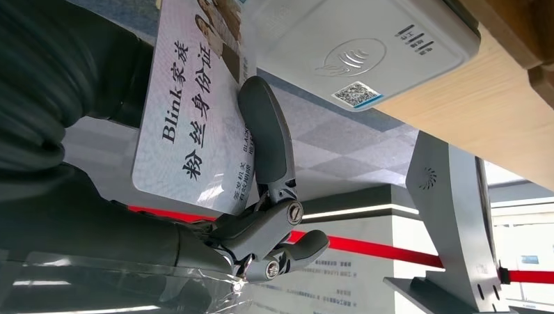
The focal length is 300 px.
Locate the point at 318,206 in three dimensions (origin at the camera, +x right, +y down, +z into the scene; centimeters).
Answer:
(55.4, 66.3, 401.0)

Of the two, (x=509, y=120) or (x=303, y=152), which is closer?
(x=509, y=120)

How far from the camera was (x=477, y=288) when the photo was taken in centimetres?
97.5

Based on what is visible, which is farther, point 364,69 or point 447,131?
point 447,131

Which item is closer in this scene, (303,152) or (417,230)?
(303,152)

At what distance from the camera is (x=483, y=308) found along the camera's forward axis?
93.7 centimetres

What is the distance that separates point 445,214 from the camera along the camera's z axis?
108.3cm

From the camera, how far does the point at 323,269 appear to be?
11.746 feet

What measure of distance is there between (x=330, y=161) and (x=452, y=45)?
2.551 metres

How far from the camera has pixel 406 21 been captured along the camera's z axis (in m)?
0.127

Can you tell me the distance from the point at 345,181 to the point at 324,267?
115.5cm

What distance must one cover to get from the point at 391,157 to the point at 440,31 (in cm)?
244.7

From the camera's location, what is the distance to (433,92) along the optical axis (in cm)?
22.4

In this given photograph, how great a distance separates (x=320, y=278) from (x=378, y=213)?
1118mm

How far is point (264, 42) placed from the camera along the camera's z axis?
0.144 metres

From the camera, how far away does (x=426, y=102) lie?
0.237 metres

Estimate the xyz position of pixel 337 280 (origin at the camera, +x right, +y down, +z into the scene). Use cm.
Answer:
(68.9, 140.2, 335.1)
